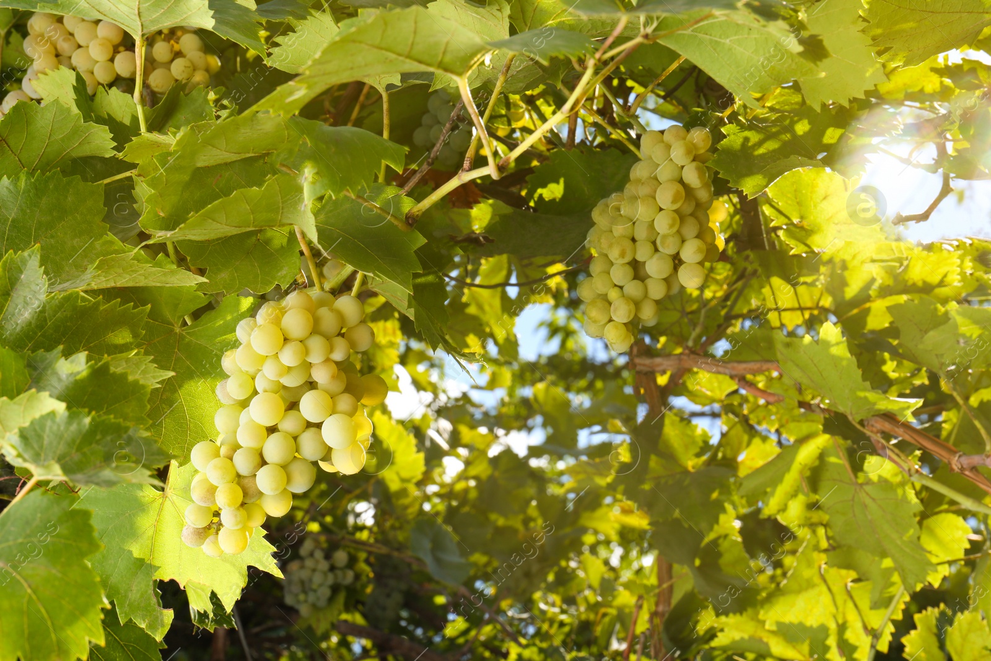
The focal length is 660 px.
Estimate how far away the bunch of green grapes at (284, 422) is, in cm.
49.9
